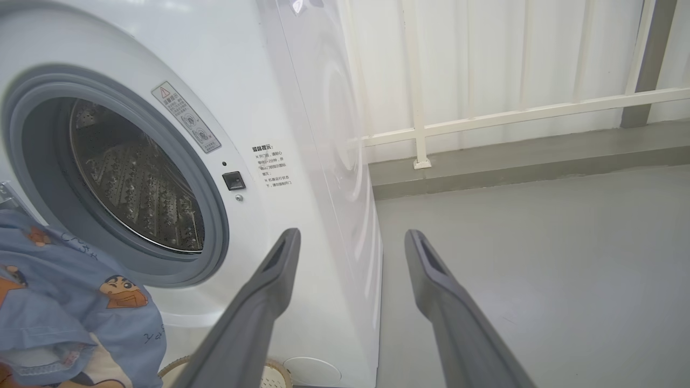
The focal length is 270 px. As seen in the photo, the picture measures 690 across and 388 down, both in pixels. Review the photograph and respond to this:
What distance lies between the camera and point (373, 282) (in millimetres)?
566

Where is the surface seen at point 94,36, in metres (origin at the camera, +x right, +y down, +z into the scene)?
(-0.236, -0.152, 0.238)

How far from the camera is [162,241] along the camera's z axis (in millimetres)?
500

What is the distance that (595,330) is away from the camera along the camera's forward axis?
0.480 meters

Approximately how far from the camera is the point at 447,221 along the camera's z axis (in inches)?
33.98

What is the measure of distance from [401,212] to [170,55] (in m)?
0.852

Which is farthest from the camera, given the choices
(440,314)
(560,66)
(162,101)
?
(560,66)

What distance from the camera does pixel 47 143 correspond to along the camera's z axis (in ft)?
1.201

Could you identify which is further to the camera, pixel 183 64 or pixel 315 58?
pixel 315 58

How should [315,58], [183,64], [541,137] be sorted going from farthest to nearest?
[541,137] > [315,58] > [183,64]

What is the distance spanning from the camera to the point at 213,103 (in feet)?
0.796

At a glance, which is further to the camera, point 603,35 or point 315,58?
point 603,35

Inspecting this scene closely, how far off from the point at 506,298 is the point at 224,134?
0.656m

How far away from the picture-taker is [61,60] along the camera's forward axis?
25.6cm

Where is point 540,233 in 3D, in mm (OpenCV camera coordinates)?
(556, 105, 728)

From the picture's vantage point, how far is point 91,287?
25.5 cm

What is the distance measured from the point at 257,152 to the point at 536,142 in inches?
45.62

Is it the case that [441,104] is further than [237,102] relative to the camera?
Yes

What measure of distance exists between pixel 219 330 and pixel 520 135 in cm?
125.5

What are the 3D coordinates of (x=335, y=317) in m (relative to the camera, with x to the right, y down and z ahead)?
(-0.009, 0.172, 0.374)

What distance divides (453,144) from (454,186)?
0.215 meters

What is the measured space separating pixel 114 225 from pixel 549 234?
1.010m

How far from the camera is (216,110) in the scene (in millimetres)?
246
